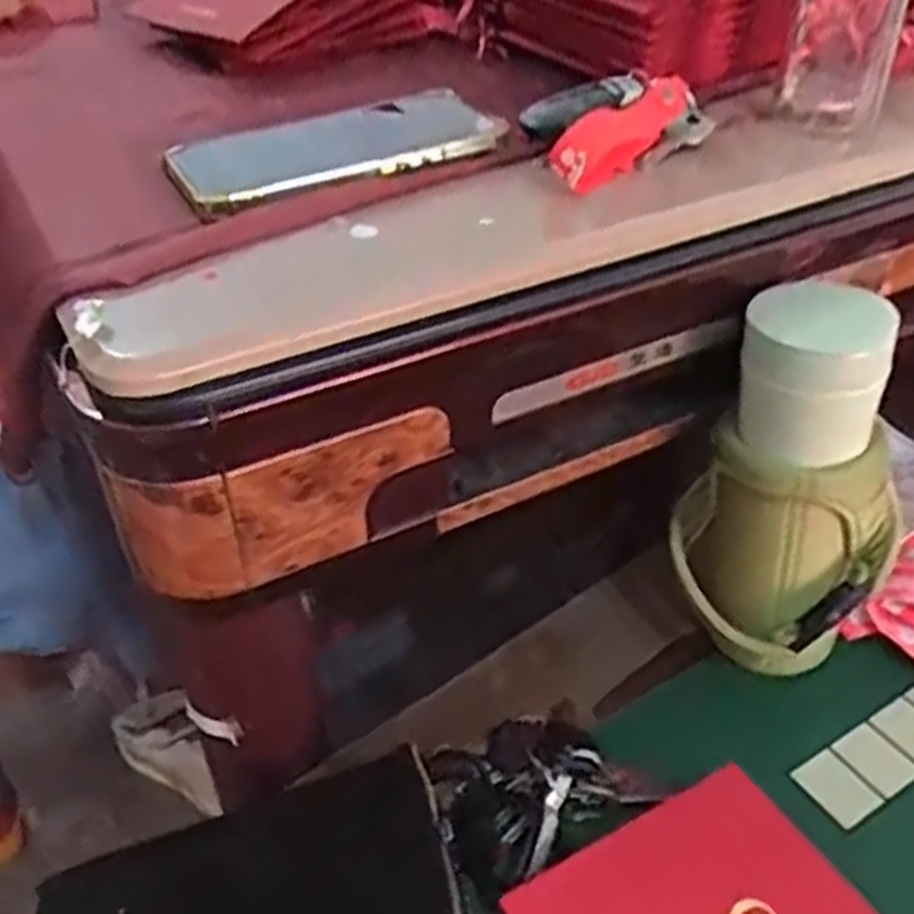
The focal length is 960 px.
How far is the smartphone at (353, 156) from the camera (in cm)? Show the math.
Edges: (176, 186), (501, 117)
True span parallel to the image plane ≈ 16.8 cm
Apparent span = √((501 - 176)² + (186 - 117)²) = 332 px
Depth = focal length × true span / apparent span = 960 × 16.8 / 332 = 48.6 cm
